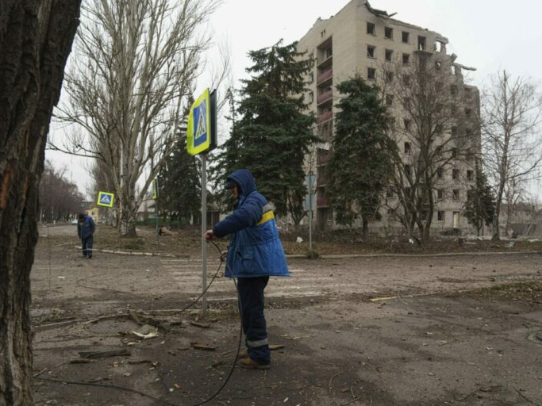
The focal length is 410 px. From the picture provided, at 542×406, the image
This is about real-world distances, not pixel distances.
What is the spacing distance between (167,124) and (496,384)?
21406 mm

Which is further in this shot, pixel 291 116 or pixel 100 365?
pixel 291 116

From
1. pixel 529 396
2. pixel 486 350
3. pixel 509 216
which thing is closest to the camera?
pixel 529 396

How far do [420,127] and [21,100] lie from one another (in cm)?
2160

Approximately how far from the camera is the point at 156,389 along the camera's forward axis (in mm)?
3335

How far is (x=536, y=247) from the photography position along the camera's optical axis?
77.1ft

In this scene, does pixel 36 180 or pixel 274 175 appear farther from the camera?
pixel 274 175

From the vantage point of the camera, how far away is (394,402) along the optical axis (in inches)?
125

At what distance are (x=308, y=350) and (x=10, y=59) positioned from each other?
3.72 meters

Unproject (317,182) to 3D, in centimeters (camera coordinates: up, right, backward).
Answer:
(179, 408, -3625)

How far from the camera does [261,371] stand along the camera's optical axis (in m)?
3.80

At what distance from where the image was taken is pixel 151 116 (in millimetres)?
21776

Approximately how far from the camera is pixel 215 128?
5378 mm

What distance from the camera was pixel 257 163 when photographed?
25.1 meters

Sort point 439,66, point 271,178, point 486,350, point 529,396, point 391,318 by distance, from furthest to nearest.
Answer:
point 271,178
point 439,66
point 391,318
point 486,350
point 529,396

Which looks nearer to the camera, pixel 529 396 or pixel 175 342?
pixel 529 396

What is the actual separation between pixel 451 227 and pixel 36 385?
5033 cm

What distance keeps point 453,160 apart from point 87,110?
19.5 metres

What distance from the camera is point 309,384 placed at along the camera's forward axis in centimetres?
349

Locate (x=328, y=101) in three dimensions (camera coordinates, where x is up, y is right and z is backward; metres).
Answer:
(12.75, 7.30, -51.57)

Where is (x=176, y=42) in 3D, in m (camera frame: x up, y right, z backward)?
(8.40, -4.93, -21.39)

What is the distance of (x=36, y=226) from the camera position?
2.19 m

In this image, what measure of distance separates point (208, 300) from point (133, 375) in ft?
11.7
